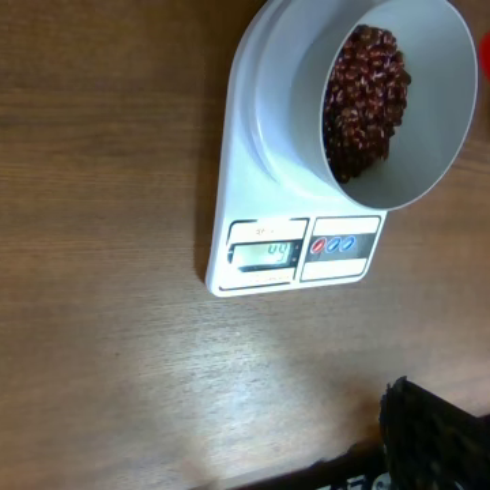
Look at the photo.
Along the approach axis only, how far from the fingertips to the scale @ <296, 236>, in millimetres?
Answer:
230mm.
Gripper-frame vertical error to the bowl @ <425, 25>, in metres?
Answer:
You'd move 0.075m up.
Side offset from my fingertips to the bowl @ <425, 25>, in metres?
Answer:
Around 0.144m right.
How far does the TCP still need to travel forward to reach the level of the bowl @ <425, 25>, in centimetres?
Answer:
22.0cm or so.
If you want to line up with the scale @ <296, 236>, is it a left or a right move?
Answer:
Should be right.
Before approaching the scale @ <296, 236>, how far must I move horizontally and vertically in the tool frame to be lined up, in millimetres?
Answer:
It's 85mm right and 67mm down.
